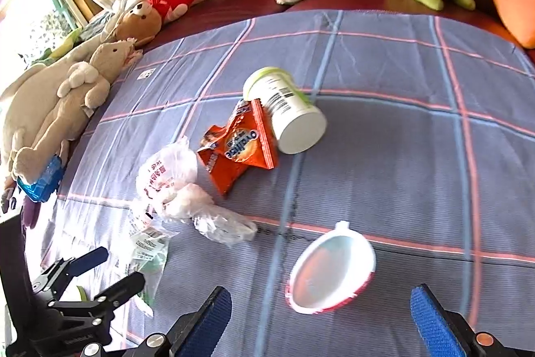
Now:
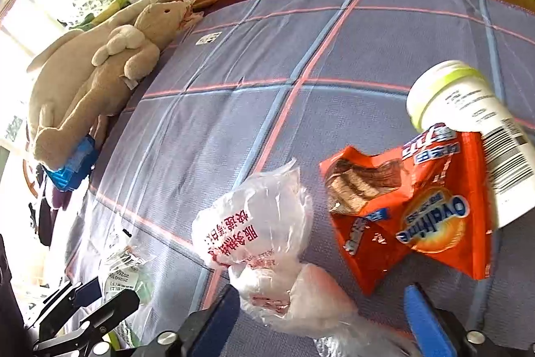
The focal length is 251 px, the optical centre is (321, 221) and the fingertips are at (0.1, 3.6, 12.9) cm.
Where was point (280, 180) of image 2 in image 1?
[178, 145]
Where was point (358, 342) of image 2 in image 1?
[216, 220]
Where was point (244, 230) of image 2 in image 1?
[159, 168]
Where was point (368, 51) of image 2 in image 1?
[242, 71]
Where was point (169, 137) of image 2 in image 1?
[122, 145]
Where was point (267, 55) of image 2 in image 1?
[183, 84]
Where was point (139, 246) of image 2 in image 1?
[103, 216]
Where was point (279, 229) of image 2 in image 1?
[176, 167]
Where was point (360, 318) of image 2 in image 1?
[215, 206]
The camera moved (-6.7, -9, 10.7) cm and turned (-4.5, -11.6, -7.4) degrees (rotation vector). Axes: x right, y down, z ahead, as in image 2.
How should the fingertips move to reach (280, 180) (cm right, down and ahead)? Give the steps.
In image 1: (178, 145)
Lens distortion: too large to triangulate
Depth ≈ 12.6 cm
Right of the camera = (x − centre x) × depth ÷ focal length = (280 − 321) × 12.6 ÷ 251 = -2.1 cm
Down from the camera = (y − centre y) × depth ÷ focal length = (180 − 221) × 12.6 ÷ 251 = -2.1 cm
From the fingertips = (right, down, depth) − fingertips = (-2.1, -2.1, 12.6) − (0.1, 3.6, 12.9) = (-2.2, -5.7, -0.3) cm
If I closed now, would that point be between the fingertips? no
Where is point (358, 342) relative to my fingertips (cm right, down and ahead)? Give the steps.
In image 1: (216, 220)
Lens distortion: too large to triangulate
Depth ≈ 11.0 cm
Right of the camera ≈ 1.8 cm
Down from the camera ≈ 5.8 cm
From the fingertips = (right, down, depth) − fingertips = (1.8, 5.8, 11.0) − (0.1, 3.6, 12.9) = (1.7, 2.2, -1.9) cm
If I closed now, would that point be between the fingertips? maybe
